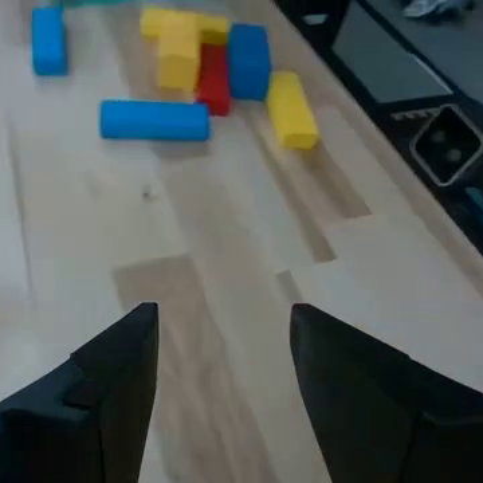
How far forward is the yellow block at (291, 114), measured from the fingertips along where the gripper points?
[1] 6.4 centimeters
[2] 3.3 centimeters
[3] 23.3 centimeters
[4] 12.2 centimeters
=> [3]
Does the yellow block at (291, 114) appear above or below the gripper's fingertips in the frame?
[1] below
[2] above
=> [2]
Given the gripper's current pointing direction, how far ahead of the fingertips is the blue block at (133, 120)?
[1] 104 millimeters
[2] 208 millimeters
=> [2]
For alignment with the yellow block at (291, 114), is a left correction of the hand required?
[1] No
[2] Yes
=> [1]
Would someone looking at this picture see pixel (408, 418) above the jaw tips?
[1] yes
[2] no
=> [2]
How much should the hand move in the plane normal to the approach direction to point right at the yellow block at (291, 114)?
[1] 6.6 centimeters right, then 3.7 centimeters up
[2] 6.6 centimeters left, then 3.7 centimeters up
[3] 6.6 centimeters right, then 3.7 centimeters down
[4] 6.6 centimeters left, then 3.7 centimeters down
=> [1]
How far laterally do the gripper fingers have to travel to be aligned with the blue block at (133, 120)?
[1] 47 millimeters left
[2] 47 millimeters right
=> [1]
